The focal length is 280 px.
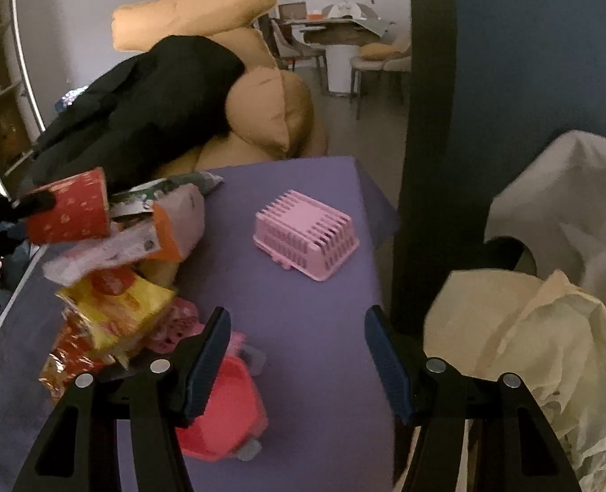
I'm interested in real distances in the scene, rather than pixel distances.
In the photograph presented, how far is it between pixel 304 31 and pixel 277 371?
9.393 feet

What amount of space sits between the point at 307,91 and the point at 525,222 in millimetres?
428

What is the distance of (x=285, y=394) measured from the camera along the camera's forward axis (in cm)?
15.9

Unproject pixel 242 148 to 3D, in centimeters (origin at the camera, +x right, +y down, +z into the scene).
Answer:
(-11.5, -18.4, 49.2)

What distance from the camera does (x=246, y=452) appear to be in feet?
0.373

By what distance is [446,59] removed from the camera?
0.817 ft

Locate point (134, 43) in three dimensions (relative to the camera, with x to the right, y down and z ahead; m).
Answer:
(-0.626, -0.758, 0.676)

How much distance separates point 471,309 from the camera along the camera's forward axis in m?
0.152

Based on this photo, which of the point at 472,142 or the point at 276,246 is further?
the point at 472,142

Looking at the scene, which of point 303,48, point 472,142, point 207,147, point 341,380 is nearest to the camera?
point 341,380

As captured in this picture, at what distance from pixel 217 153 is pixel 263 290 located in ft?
1.320

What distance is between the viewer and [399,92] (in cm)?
214.0

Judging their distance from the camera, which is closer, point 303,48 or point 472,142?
point 472,142

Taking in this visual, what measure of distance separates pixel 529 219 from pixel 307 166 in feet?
1.044

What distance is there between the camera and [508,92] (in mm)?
209

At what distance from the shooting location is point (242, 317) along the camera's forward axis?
8.14 inches

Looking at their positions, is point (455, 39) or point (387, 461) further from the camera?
point (455, 39)

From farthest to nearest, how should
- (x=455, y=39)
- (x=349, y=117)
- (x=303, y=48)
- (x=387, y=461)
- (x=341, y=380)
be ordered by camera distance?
(x=303, y=48) > (x=349, y=117) > (x=455, y=39) > (x=341, y=380) > (x=387, y=461)

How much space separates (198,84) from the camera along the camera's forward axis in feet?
1.678

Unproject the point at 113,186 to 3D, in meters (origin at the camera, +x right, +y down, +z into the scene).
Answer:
(-0.337, -0.106, 0.399)

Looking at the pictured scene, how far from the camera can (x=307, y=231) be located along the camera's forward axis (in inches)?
8.53

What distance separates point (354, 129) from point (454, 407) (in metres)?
2.024

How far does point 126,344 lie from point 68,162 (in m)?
0.537
